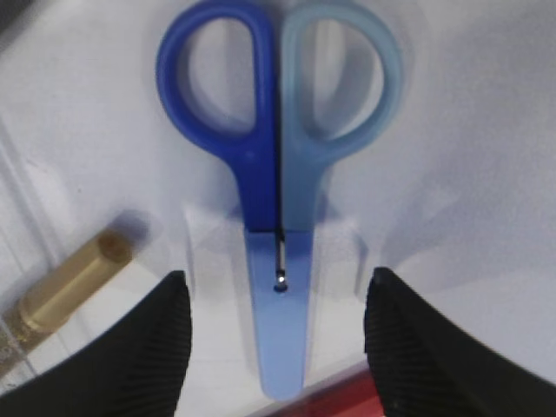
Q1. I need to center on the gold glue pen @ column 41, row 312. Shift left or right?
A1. Easy: left.

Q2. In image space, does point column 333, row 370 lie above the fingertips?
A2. No.

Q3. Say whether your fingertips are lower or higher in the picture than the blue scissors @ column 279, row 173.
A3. In the picture, the fingertips appear lower than the blue scissors @ column 279, row 173.

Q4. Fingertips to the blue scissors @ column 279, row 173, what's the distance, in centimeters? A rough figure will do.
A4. Roughly 3 centimeters.

